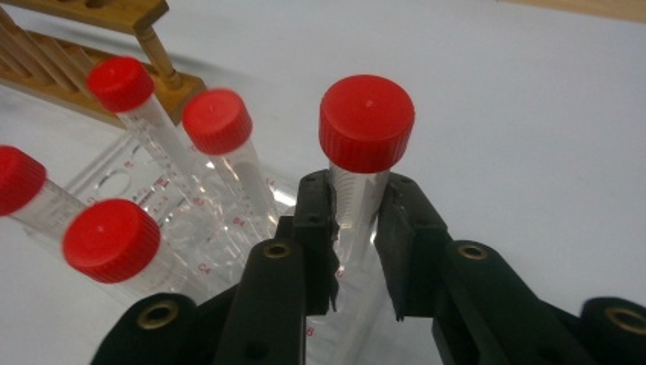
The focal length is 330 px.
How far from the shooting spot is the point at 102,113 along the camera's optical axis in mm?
278

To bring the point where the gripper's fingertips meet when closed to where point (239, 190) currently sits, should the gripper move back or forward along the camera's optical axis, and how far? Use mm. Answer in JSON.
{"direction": "forward", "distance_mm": 18}

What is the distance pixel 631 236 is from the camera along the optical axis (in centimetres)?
20.0

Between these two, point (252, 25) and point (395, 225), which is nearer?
point (395, 225)

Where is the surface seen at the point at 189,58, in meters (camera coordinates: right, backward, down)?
(-0.135, -0.336, -0.126)

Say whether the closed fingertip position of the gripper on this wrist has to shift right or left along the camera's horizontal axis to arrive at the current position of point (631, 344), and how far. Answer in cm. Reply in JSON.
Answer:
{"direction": "right", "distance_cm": 3.8}

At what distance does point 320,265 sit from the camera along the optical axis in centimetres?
7.6

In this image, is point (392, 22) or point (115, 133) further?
point (392, 22)

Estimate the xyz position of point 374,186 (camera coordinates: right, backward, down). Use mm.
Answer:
(12, -78, 1)

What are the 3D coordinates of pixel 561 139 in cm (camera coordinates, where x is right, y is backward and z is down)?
(17.8, -24.4, -3.2)

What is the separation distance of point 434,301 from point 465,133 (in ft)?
0.68

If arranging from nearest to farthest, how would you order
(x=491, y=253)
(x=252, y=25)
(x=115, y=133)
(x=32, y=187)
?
1. (x=491, y=253)
2. (x=32, y=187)
3. (x=115, y=133)
4. (x=252, y=25)

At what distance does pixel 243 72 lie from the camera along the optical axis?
317 millimetres

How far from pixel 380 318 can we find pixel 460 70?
0.23 meters

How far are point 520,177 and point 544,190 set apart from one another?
0.02 metres

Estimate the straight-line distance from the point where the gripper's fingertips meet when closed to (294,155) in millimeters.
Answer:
149

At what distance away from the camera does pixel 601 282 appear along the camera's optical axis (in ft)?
0.61

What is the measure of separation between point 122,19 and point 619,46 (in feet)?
1.33

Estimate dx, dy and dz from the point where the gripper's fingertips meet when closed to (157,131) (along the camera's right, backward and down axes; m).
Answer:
(-0.078, -0.027, -0.028)

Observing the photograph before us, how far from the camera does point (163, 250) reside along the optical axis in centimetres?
9.6

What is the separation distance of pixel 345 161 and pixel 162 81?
28.5 centimetres

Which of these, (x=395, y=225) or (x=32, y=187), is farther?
(x=32, y=187)

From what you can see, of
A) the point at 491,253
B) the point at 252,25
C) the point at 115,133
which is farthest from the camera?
the point at 252,25

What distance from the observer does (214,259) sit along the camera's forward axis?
140 mm

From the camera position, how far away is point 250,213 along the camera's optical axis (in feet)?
0.45

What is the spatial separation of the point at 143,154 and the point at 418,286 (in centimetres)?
15.6

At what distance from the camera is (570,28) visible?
0.32m
